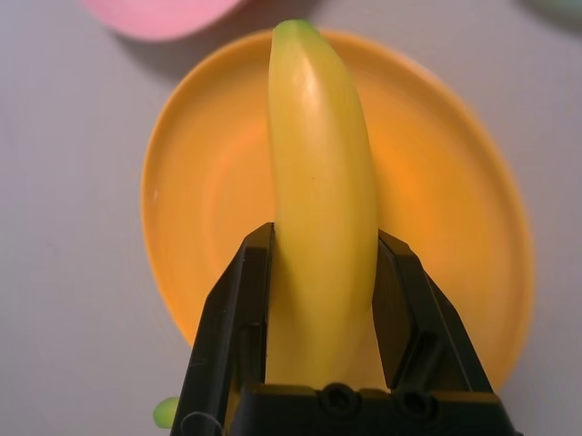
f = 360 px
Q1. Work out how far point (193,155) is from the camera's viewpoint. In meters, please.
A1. 0.193 meters.

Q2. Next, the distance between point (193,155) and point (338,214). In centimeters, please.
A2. 12.1 centimeters.

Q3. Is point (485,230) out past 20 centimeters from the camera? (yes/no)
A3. No.

